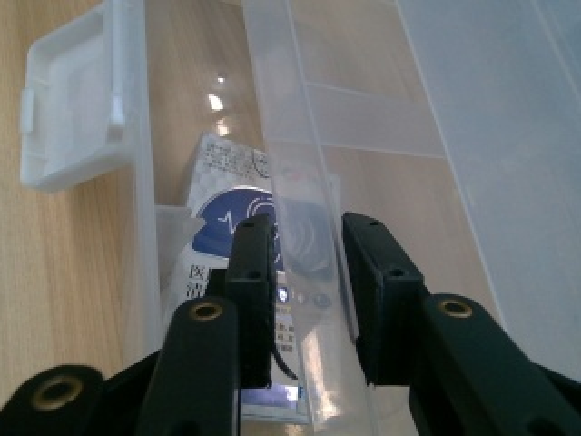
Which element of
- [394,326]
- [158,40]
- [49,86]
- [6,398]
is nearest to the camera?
[394,326]

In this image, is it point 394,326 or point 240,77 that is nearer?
point 394,326

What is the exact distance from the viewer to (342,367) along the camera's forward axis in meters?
0.09

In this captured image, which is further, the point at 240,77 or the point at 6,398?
the point at 240,77

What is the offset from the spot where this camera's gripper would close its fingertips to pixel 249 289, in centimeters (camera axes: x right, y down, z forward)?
(-1.2, 0.7, -3.9)

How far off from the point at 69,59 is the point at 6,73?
0.127ft

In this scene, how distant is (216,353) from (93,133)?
0.14 meters

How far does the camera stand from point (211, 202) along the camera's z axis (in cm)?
23.9

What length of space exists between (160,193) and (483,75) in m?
0.21

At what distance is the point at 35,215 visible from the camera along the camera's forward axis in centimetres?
18.9

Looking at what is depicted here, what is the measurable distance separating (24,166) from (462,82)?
25.0cm

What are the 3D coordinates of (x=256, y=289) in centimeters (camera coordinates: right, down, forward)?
(-0.6, 1.3, 7.3)

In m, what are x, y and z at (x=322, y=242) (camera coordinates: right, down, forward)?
(0.008, 0.006, 0.099)

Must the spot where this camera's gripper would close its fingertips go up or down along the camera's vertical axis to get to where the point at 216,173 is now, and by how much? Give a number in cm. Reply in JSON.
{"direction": "up", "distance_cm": 3.4}

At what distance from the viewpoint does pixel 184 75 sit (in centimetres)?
26.0

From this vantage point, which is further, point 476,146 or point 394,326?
point 476,146

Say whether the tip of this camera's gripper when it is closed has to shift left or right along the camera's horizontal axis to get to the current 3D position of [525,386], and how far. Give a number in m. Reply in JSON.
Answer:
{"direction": "right", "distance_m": 0.026}

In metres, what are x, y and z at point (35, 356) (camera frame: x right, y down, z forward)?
(-0.114, 0.062, 0.171)

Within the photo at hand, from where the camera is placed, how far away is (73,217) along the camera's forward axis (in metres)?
0.20

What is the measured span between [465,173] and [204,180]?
15.8 cm

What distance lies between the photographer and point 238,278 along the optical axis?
73 millimetres

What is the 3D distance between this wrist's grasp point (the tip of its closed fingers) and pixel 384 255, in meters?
0.04

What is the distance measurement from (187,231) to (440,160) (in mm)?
155

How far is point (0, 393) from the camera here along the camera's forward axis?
0.527 feet

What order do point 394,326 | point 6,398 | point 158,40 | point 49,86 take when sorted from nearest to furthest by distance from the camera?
point 394,326, point 6,398, point 49,86, point 158,40

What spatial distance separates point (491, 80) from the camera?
250mm

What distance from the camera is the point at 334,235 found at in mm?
98
